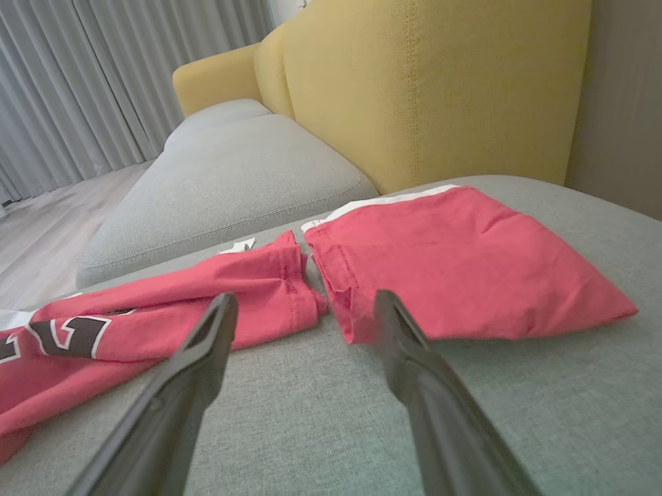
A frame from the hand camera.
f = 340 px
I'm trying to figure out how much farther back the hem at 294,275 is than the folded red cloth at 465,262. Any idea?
37 millimetres

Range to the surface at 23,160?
2960 millimetres

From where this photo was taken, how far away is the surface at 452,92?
509 millimetres

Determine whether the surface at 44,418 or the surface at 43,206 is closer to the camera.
The surface at 44,418

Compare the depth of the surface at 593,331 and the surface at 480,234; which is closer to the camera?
The surface at 593,331

